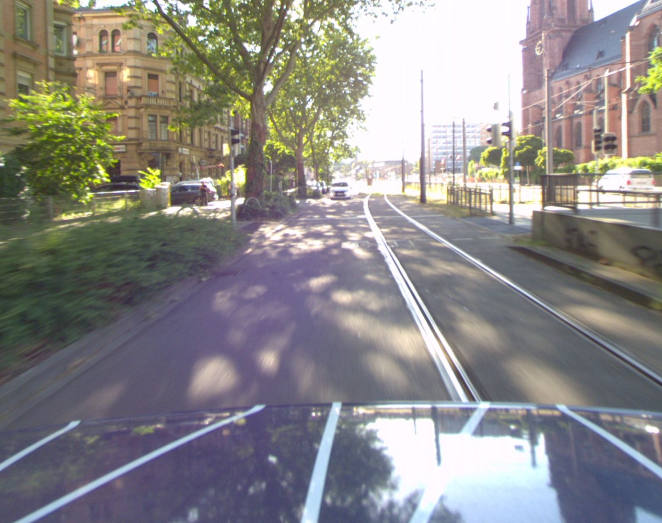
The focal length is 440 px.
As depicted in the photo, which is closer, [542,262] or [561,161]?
[542,262]

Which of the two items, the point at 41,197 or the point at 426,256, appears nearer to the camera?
the point at 426,256

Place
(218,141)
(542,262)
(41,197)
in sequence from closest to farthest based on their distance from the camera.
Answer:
(542,262), (41,197), (218,141)

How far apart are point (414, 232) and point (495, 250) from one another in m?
4.62

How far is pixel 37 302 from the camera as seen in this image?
14.4 feet

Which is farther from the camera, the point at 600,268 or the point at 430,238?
the point at 430,238

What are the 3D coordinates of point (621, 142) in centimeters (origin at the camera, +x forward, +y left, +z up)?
(5605, -3927, 1597)

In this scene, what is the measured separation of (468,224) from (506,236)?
105 inches

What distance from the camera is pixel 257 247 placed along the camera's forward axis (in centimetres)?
1121

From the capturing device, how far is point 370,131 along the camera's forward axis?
5469 centimetres

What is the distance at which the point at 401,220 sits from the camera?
19.8 meters

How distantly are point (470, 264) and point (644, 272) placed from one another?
445 cm

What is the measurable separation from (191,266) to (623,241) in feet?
26.6

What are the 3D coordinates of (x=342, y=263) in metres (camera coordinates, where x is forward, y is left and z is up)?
(8.84, -0.27, 0.00)

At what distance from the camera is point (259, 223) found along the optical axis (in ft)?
55.5

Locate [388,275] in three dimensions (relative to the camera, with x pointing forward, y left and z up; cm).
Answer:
(896, -119, -24)

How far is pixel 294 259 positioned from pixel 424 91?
17902 millimetres

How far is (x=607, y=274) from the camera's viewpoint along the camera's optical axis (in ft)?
20.7

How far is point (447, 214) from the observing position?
71.3 ft

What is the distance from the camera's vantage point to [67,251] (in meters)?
5.36

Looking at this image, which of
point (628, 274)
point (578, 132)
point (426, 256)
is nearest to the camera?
point (628, 274)

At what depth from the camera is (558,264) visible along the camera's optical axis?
7851 mm

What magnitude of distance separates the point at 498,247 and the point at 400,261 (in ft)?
11.0
